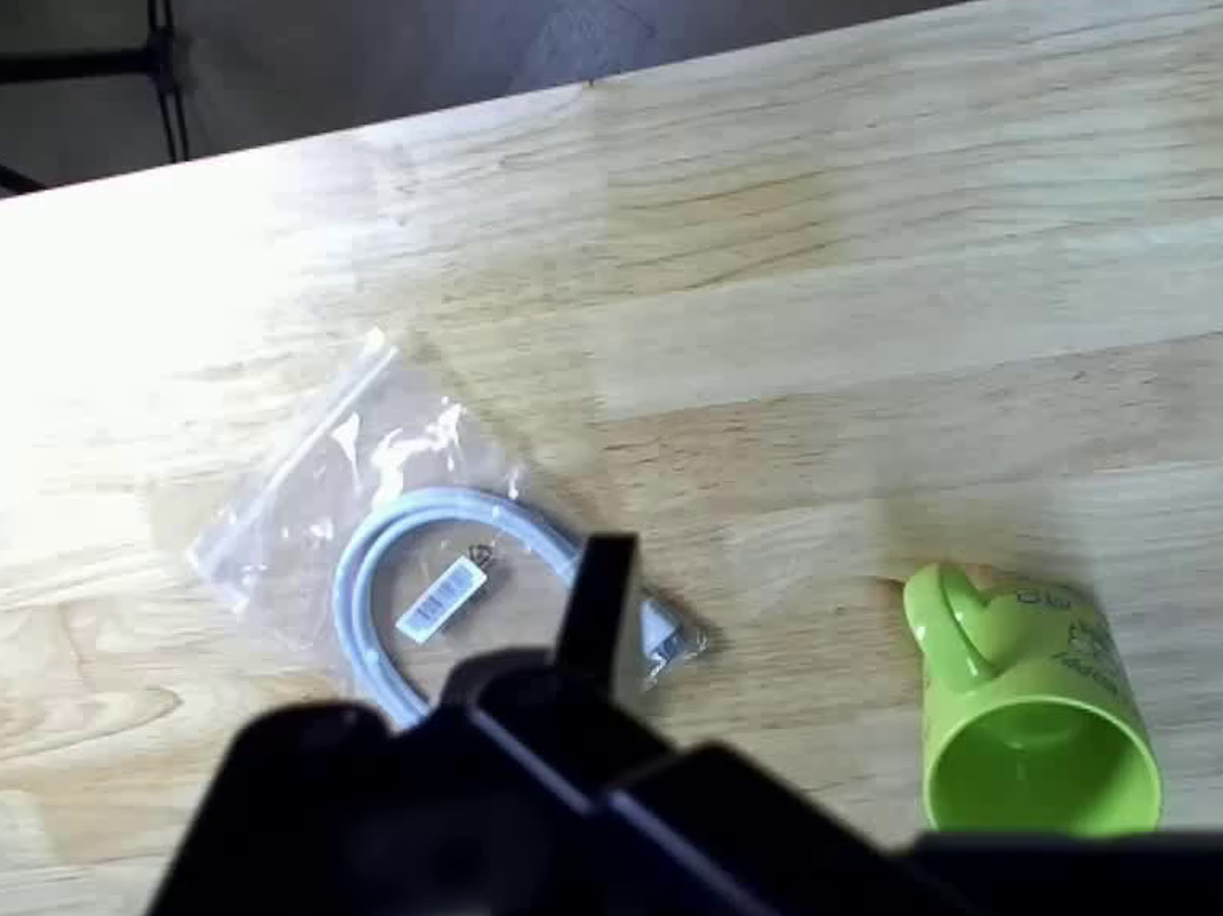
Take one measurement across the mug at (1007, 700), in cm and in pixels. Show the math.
Physical span ≈ 7.8 cm
Edge pixels: (921, 709), (1131, 688)
Span in the image = √((1131 − 921)² + (709 − 688)²) = 211 px
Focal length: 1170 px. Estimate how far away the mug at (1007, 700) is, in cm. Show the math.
Distance = focal length × physical span ÷ span in the image = 1170 × 7.8 ÷ 211 = 43.3 cm
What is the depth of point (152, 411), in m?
0.533
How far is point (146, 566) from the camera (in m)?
0.562
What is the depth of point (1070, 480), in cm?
48.7
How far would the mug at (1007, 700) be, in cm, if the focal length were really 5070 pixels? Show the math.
Distance = focal length × physical span ÷ span in the image = 5070 × 7.8 ÷ 211 = 187.4 cm
